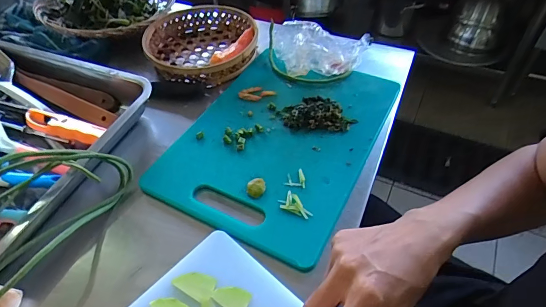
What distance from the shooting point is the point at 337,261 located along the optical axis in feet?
1.000

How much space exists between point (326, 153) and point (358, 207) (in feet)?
0.289

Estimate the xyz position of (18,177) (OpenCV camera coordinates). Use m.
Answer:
(-0.318, 0.030, 0.456)

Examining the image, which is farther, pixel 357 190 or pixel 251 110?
pixel 251 110

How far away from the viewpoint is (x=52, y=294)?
39.2 cm

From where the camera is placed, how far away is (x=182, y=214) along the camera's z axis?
1.492 ft

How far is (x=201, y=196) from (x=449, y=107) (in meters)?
1.954

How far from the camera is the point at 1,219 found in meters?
0.423

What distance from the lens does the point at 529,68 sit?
2.007m

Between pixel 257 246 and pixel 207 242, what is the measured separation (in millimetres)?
57

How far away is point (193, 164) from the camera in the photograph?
49.4cm

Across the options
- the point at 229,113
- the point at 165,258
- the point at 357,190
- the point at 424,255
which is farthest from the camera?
the point at 229,113

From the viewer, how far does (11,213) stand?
42.9 cm

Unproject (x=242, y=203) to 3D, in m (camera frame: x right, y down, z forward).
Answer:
(-0.039, 0.062, 0.456)

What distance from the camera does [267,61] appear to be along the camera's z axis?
0.647m

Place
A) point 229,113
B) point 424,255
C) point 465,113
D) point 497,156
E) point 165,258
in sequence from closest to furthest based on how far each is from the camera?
point 424,255 < point 165,258 < point 229,113 < point 497,156 < point 465,113

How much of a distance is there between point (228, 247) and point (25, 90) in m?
0.428

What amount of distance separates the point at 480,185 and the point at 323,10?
2.161m

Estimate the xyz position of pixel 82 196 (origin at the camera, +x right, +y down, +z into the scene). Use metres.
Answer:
(-0.256, 0.057, 0.489)

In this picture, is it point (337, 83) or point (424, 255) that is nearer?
point (424, 255)

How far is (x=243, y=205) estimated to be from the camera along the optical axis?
45.4 cm

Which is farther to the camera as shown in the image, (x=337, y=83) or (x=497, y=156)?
(x=497, y=156)

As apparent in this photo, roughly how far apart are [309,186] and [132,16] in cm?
50.2
